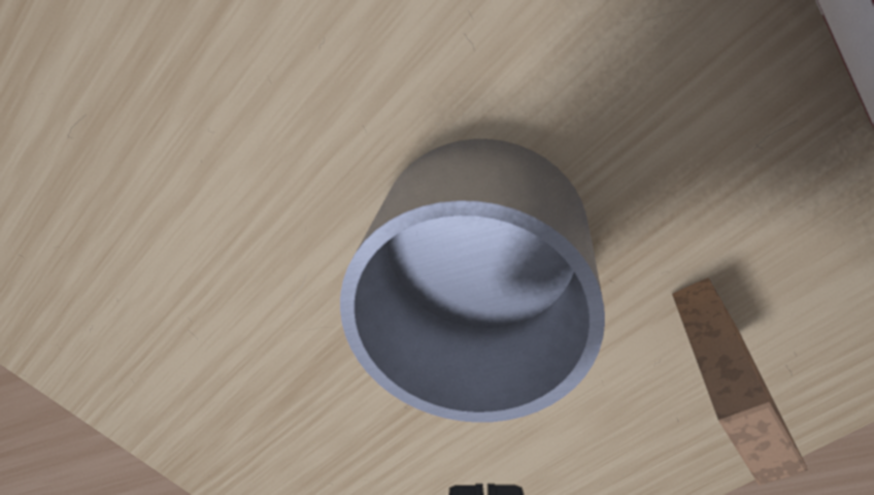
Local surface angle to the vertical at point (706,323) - 0°
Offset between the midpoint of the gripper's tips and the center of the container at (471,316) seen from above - 1 in
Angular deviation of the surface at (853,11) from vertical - 19°
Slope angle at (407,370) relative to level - 90°
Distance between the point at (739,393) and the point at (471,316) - 3 in
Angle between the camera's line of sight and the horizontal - 61°
